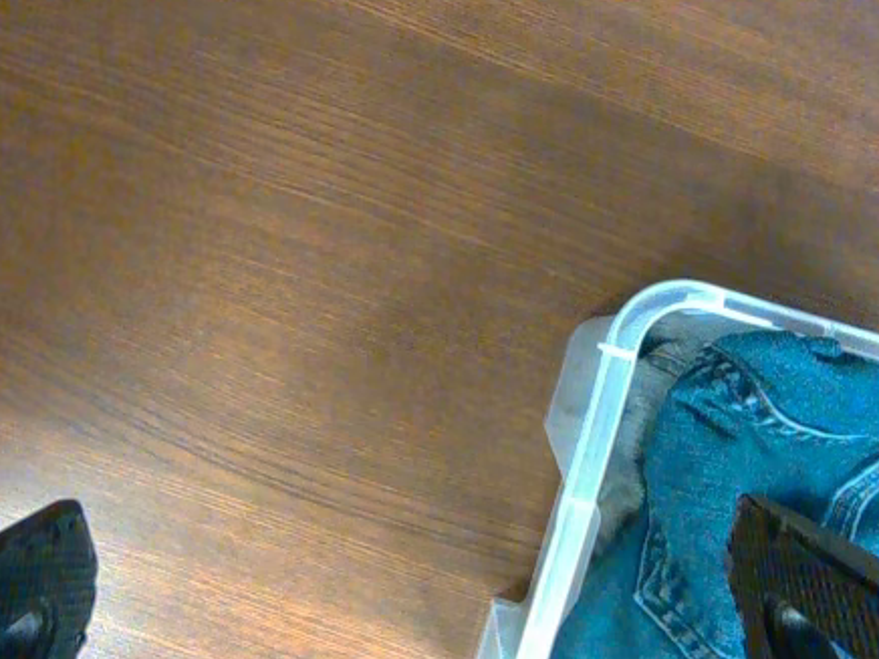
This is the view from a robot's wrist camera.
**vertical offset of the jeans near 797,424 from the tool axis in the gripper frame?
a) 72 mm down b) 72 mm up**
a) 72 mm down

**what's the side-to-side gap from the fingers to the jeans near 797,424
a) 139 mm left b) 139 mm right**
b) 139 mm right

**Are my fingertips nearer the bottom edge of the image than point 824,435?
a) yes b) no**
a) yes

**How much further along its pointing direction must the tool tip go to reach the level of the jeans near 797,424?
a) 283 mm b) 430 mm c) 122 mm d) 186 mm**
c) 122 mm

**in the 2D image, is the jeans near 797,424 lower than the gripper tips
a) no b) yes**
a) no

